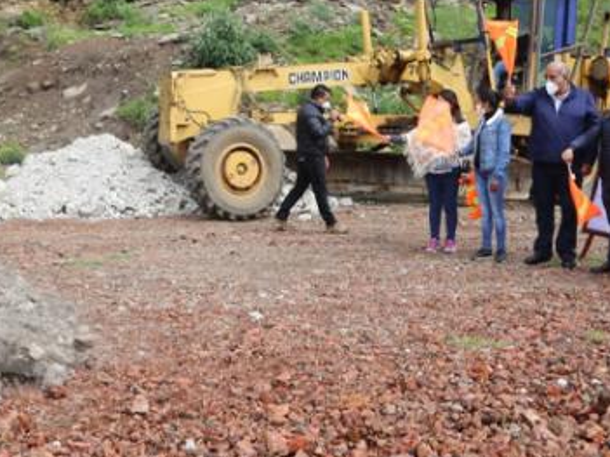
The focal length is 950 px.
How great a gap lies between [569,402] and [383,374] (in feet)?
2.74

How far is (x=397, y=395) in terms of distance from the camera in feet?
13.8

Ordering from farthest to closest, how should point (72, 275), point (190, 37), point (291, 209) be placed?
point (190, 37) → point (291, 209) → point (72, 275)

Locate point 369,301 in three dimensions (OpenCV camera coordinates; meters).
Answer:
(0.40, 0.46, 6.03)

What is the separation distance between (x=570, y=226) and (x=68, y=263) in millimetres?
3930

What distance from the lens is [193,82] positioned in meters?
11.0

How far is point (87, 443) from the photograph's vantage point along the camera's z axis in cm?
375

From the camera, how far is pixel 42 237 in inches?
353

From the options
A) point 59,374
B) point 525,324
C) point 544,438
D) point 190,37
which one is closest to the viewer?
point 544,438

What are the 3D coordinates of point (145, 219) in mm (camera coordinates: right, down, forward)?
(-1825, -99, 10725)

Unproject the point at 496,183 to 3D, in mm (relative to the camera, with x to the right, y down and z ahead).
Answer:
(1566, -373, 7847)

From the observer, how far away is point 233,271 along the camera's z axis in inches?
282

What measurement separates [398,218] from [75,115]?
263 inches

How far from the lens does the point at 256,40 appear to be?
642 inches

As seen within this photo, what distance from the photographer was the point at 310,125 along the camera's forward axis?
9.10 meters

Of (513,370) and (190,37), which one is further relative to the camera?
(190,37)

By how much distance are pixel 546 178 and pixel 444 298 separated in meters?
1.84

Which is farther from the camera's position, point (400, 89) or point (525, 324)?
point (400, 89)

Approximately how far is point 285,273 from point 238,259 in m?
0.76

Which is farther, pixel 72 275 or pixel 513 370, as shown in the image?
pixel 72 275

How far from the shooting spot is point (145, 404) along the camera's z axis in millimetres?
4093

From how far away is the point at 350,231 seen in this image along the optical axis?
9667 mm

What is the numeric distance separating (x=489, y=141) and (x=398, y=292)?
198 cm
